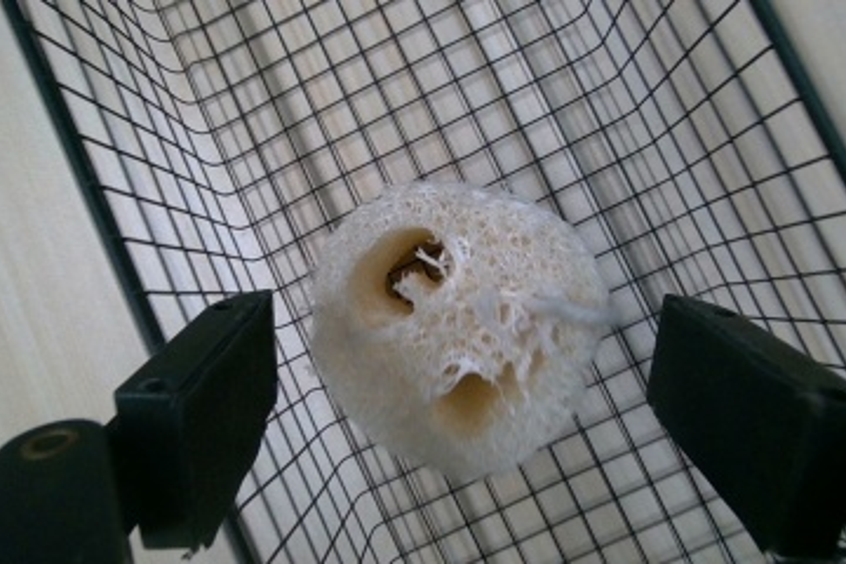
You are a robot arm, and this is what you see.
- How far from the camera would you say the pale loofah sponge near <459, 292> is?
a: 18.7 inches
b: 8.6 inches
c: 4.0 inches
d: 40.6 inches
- c
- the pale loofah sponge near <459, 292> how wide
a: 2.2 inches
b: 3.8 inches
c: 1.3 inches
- a
